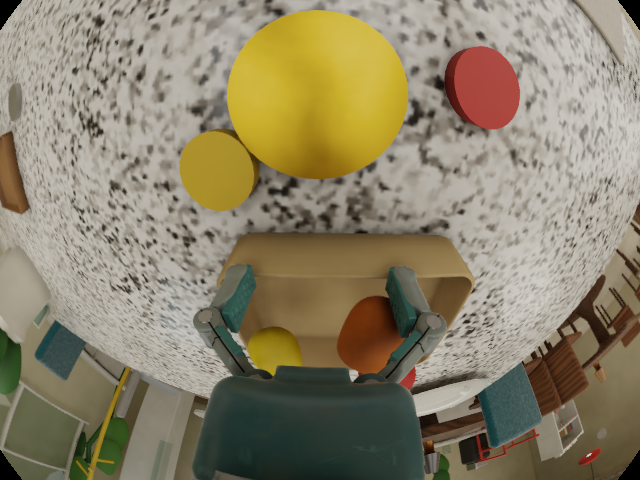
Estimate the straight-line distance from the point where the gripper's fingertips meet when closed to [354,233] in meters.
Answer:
0.046

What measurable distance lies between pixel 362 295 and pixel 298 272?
8.3 centimetres

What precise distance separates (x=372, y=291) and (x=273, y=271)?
93 mm

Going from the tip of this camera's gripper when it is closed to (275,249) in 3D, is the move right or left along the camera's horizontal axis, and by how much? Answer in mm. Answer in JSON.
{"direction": "left", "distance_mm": 27}

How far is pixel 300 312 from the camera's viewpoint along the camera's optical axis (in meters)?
0.198

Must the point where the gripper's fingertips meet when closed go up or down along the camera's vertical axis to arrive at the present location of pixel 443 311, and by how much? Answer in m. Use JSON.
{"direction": "down", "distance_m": 0.037}

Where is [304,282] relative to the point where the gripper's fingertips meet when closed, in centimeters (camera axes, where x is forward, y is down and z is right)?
(5.7, 1.4, -1.2)

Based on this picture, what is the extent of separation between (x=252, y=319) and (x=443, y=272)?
0.499ft

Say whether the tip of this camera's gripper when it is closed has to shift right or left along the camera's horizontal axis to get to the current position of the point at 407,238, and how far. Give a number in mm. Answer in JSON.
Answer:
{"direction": "right", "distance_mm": 57}

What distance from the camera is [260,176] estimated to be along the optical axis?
5.27 inches

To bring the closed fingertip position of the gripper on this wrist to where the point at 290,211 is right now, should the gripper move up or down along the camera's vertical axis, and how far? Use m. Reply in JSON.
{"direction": "up", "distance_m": 0.037}

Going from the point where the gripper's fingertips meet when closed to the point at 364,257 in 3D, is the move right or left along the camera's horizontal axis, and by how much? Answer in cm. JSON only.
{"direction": "right", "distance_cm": 2.5}

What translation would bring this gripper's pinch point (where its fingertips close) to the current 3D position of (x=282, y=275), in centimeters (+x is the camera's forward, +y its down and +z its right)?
(-0.1, 0.0, -2.0)

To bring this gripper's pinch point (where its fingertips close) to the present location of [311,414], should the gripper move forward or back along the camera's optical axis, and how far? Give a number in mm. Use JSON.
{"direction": "back", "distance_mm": 75}

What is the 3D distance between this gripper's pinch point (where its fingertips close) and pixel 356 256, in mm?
25

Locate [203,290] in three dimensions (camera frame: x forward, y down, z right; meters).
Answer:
(0.196, 0.048, -0.111)

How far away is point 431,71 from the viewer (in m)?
0.093

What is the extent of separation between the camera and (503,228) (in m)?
0.146

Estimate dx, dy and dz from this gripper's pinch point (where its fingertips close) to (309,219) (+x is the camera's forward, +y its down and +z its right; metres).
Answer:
(0.031, -0.032, -0.007)

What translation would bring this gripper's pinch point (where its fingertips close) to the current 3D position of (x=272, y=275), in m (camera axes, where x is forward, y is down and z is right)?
(-0.001, 0.000, -0.025)
